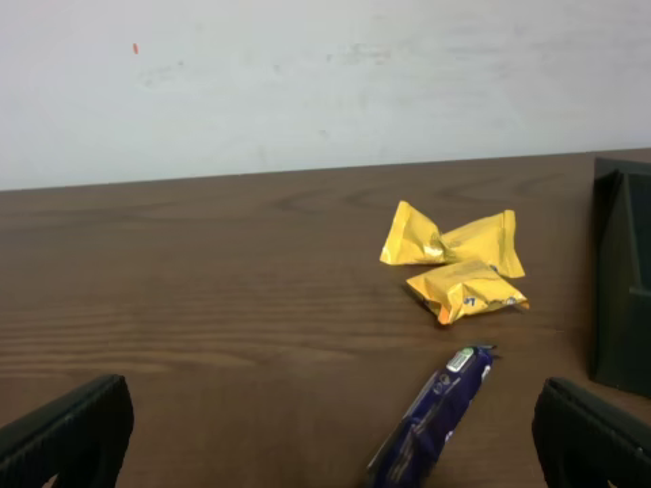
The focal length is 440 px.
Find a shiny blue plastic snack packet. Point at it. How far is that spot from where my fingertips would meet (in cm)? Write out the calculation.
Where the fingertips would meet: pixel (323, 400), depth ~ 9.5 cm
Shiny blue plastic snack packet: pixel (408, 454), depth ~ 21.7 cm
Ahead = object depth - fingertip depth = 21.7 - 9.5 = 12.2 cm
Right of the fingertips ~ 4.1 cm
Down from the fingertips ~ 7.0 cm
Straight-line distance = sqrt(ahead**2 + right**2 + down**2) = sqrt(12.2**2 + 4.1**2 + 7.0**2) = 14.7 cm
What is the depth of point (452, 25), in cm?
52.4
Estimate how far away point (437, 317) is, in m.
0.347
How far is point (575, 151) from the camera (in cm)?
61.4
